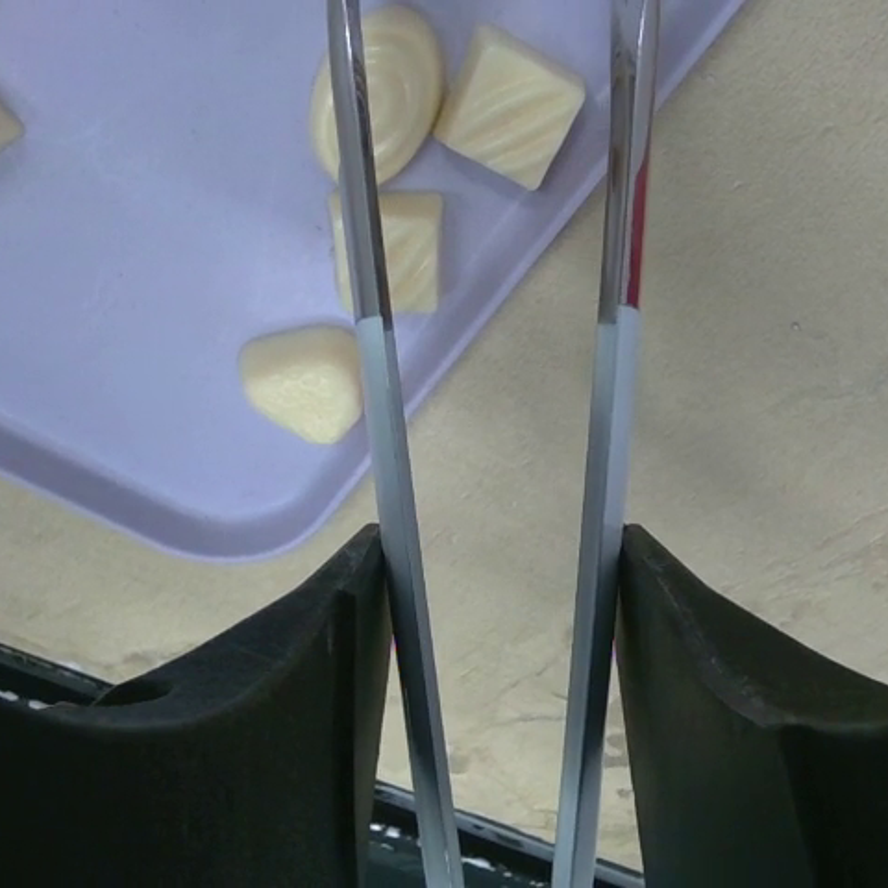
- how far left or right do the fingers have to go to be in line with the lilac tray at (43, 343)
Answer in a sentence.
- Laterally, the lilac tray lies away from the gripper tips by 11.6 cm left.
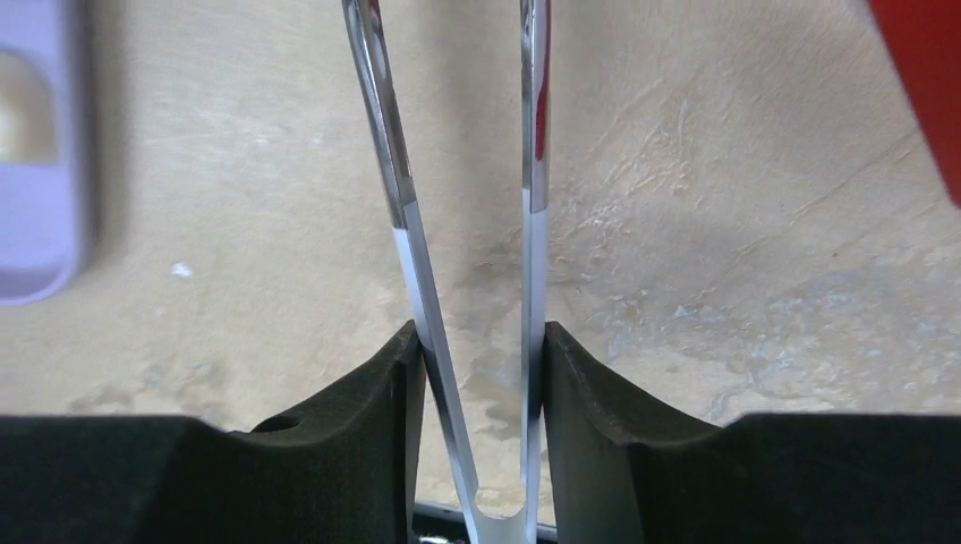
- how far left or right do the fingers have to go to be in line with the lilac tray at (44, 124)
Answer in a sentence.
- Laterally, the lilac tray lies away from the gripper tips by 12.3 cm left.
